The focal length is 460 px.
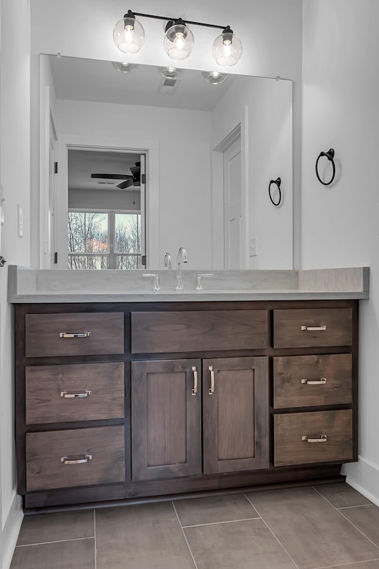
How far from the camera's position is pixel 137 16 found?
2.27m

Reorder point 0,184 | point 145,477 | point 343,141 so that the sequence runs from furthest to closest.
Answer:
point 343,141, point 145,477, point 0,184

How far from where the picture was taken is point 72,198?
225 cm

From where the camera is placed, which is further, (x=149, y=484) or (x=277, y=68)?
(x=277, y=68)

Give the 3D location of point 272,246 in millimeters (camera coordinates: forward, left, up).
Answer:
(2490, -449, 204)

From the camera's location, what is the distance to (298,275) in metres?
2.51

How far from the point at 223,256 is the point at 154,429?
0.99 meters

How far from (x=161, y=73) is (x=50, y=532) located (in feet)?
6.84

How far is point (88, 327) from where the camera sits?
1.74 metres

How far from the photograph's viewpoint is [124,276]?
2.29 m

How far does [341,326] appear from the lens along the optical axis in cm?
199

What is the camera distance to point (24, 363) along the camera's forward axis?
1.70 metres

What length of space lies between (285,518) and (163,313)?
88cm

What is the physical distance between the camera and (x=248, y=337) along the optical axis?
74.1 inches

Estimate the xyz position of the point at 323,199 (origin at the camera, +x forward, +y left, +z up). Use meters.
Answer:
(2.31, -0.67, 0.43)

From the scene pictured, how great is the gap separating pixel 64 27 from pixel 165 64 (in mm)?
514

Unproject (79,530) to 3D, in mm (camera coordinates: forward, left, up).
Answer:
(1650, 386, -865)

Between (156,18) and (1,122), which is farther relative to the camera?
(156,18)

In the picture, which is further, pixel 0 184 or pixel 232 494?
pixel 232 494

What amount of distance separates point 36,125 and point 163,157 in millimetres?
632

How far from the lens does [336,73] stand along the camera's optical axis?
218 cm

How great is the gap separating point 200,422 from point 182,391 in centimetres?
14

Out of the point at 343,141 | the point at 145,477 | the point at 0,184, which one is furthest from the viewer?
the point at 343,141
